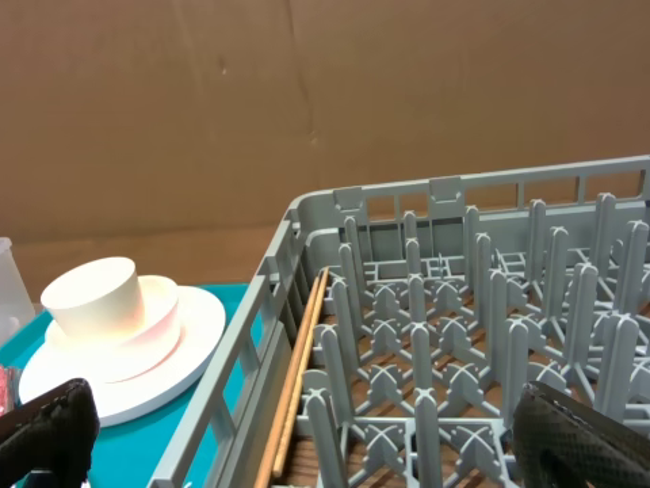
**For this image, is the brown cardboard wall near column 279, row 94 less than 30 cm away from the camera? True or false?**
False

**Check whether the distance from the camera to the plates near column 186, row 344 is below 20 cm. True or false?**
False

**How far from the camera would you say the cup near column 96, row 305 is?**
About 34.5 cm

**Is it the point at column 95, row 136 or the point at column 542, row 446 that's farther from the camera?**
The point at column 95, row 136

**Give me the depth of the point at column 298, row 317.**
About 39.3 cm

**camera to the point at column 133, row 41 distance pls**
About 58.8 cm

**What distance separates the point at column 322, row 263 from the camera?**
About 46.8 cm

